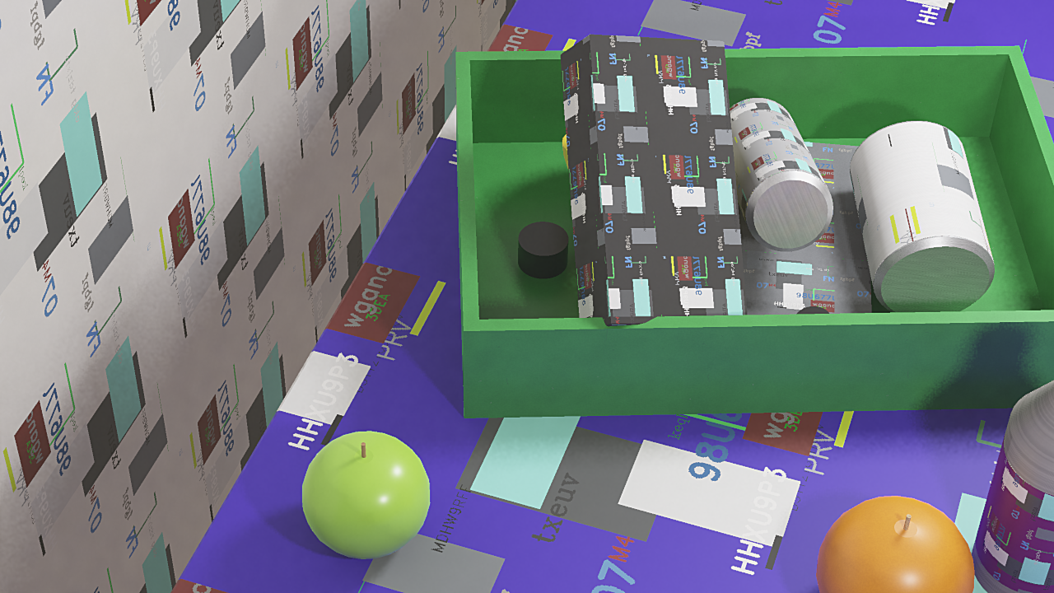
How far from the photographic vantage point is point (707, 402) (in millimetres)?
1204

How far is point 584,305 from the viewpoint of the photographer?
1.185 meters

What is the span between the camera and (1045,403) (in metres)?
1.035

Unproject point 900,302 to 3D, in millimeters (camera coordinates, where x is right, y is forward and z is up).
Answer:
(231, 1239, -4)

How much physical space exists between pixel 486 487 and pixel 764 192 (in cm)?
24.1

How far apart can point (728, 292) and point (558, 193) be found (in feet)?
0.658

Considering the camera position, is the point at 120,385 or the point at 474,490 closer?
the point at 474,490

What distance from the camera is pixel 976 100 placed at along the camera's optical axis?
1373 millimetres

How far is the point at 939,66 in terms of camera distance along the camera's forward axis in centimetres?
135.1

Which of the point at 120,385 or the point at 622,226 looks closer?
the point at 622,226

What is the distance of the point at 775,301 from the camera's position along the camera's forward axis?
1245 mm

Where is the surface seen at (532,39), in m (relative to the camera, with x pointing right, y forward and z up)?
(0.004, 1.469, 0.188)

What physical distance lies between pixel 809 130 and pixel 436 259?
0.282 meters

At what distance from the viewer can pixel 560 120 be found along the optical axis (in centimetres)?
137.0

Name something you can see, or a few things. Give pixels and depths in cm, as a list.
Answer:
- cap (543,249): 127.6 cm
- box (652,179): 117.7 cm

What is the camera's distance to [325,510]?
3.575 ft

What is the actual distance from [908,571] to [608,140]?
12.07 inches
